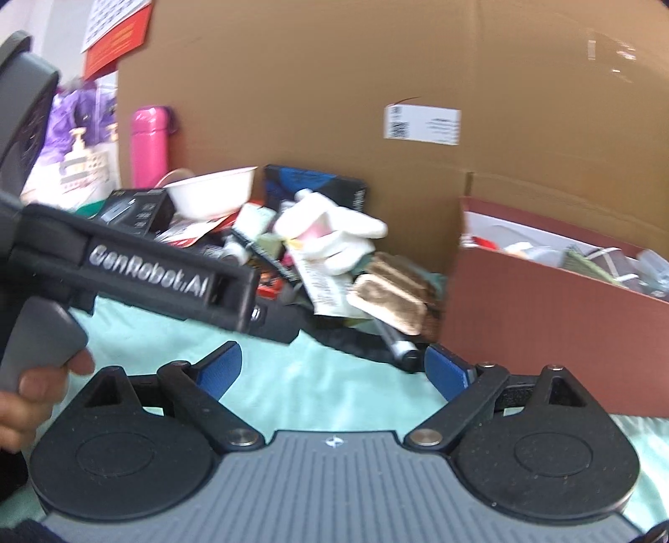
Between pixel 306,111 and the pink bottle at 149,146, the more distant from the lens is the pink bottle at 149,146.
From where the picture was taken, pixel 260,233 is about 0.322 m away.
Measured from the camera, the farther of pixel 337,59 and pixel 188,134 is pixel 188,134.
The real-world distance between the pink bottle at 149,146 and pixel 306,111 is approximately 0.274 m.
From the viewpoint of this photo, pixel 424,159 is 0.321 m away.
Of pixel 556,207 and pixel 73,245, the one sitting further away is pixel 556,207.
The 3D distance between pixel 556,207 and pixel 188,134 comes to 0.530 m.
